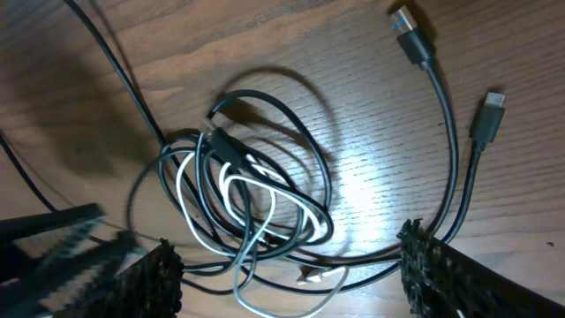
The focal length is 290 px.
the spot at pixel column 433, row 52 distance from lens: 6 in.
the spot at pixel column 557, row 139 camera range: 6 in.
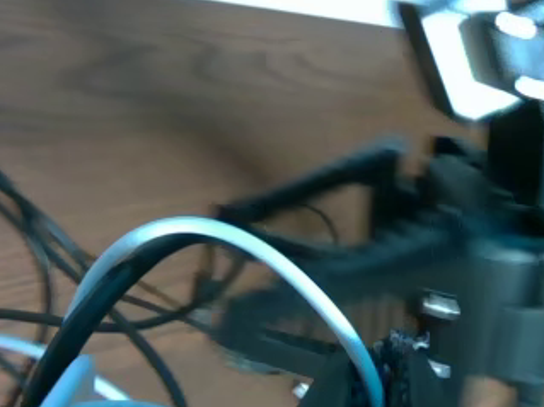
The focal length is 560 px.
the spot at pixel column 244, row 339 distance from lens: 6 in.
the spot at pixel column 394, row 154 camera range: 8 in.
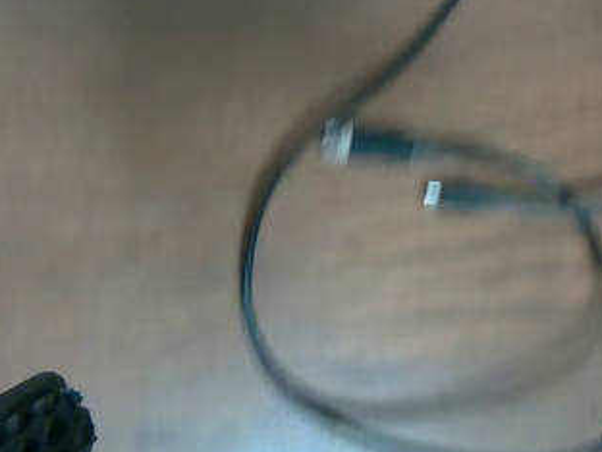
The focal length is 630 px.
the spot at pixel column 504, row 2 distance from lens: 12 in.
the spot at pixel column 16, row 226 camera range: 10 in.
